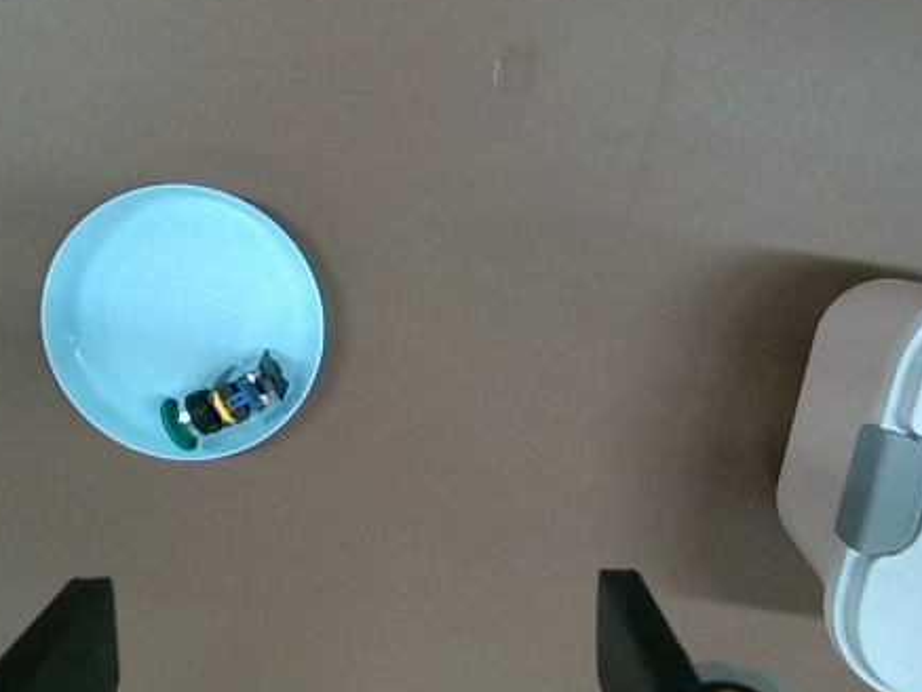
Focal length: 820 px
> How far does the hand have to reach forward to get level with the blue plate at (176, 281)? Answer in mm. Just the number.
387
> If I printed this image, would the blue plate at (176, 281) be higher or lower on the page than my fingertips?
higher
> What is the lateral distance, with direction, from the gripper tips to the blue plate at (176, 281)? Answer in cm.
left by 14.9
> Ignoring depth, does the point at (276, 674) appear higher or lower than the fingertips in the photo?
lower
